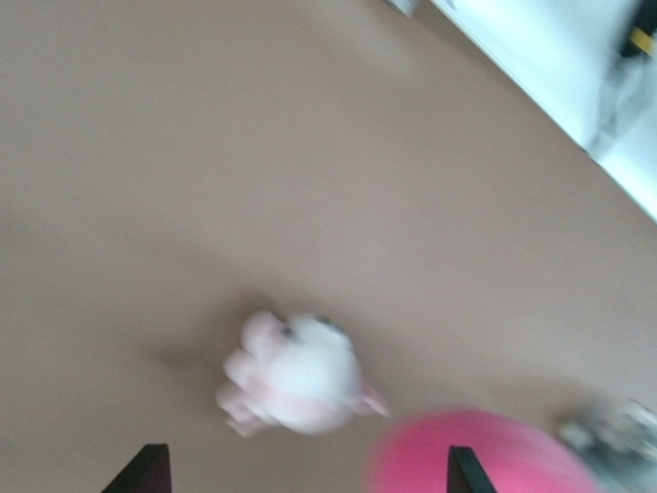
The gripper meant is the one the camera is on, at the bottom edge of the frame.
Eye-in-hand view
Quick one: fingertip distance to the small pale pink plush at (298, 377)?
Answer:
approximately 27.2 centimetres
Please estimate the fingertips' distance from the pink toy at (514, 458).
Answer:
approximately 13.5 centimetres
